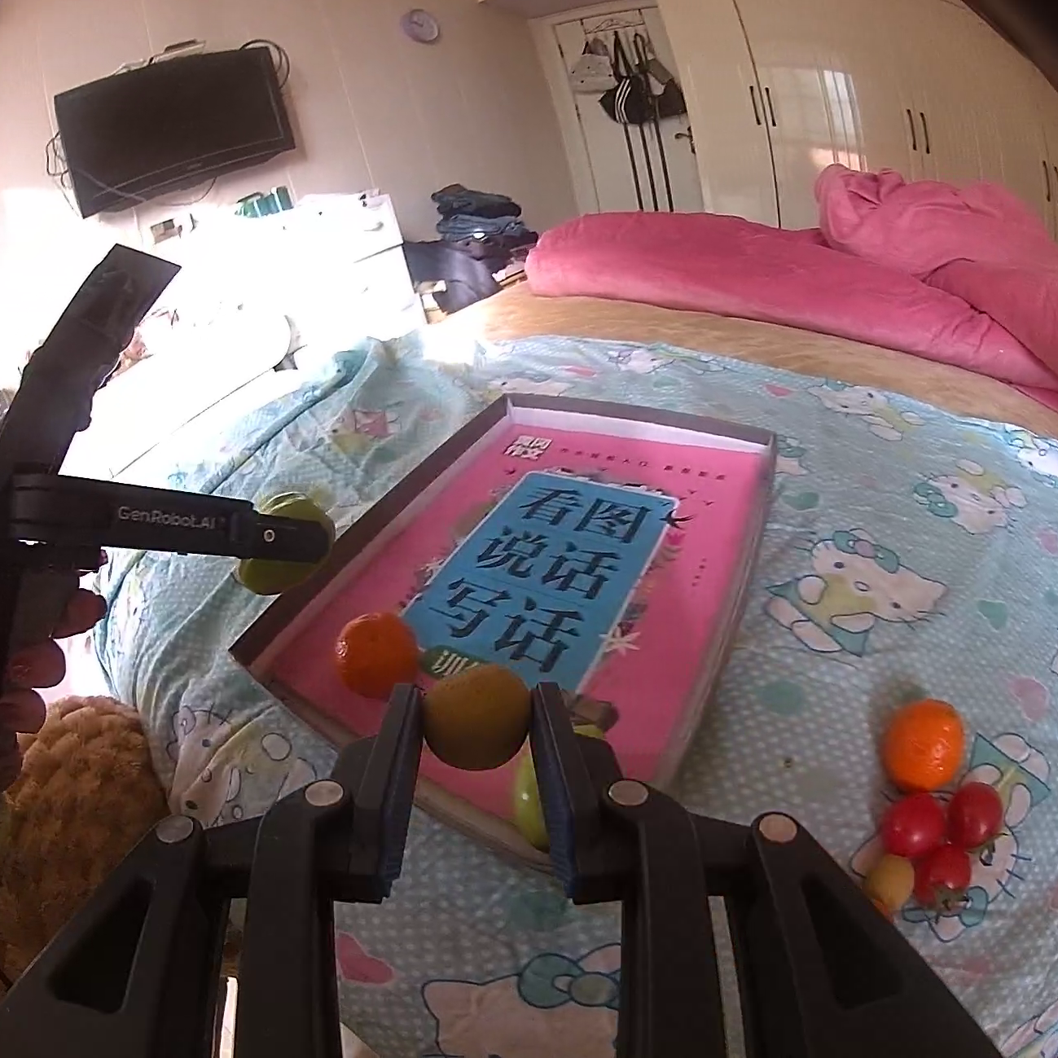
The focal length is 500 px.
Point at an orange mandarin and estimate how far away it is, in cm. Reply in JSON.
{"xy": [376, 656], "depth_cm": 22.4}
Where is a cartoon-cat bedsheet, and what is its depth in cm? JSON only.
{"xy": [892, 529], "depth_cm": 24.9}
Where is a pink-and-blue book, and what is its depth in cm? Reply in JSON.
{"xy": [566, 570], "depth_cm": 27.9}
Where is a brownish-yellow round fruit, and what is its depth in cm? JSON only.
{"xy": [476, 717], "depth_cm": 10.6}
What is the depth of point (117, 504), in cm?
11.7
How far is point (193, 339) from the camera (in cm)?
105.4
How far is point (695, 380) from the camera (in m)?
0.426
